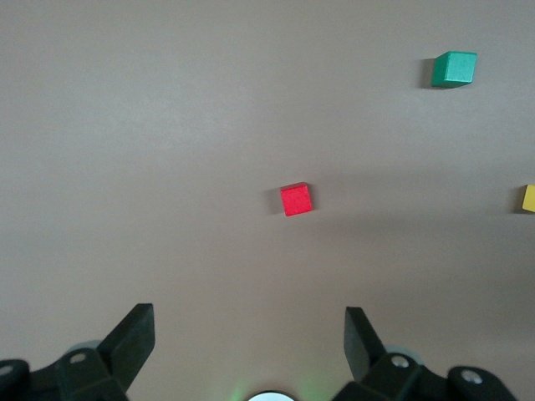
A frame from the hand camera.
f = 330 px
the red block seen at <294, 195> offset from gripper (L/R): 0.054 meters right
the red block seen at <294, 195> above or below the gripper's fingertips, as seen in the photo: above
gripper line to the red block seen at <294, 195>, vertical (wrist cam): 0.039 meters up
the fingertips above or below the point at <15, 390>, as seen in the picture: above
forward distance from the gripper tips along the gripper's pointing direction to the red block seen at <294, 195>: 0.434 meters
